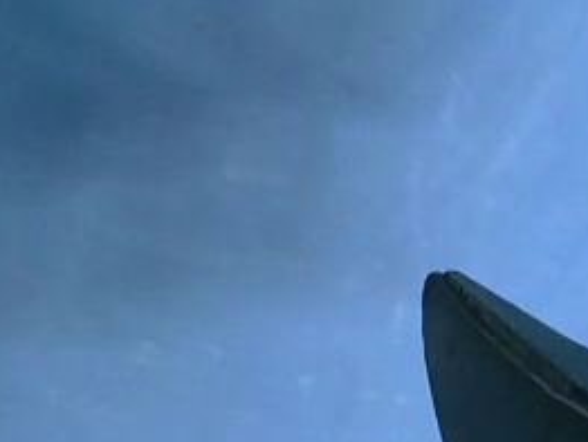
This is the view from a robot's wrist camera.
Which is closer to the camera if you compare the spot at pixel (x=131, y=400) and the spot at pixel (x=434, y=425)? The spot at pixel (x=131, y=400), it seems.
Which is closer to the camera if you compare the spot at pixel (x=340, y=413) and the spot at pixel (x=88, y=135)? The spot at pixel (x=88, y=135), it seems.
From the camera's point of view, is the spot at pixel (x=189, y=72) more than 0.2 meters away? Write 1 for yes and 0 for no. 0
Depth reading at the spot at pixel (x=124, y=59)? I'd say 0.150 meters.
the depth at the spot at pixel (x=86, y=245)? Close to 0.170 meters.
Measure the straight-line distance from the spot at pixel (x=88, y=135) to the spot at pixel (x=131, y=400). Around 0.070 meters.
How far is the spot at pixel (x=434, y=425) to the spot at pixel (x=124, y=59)? Just about 0.140 meters.
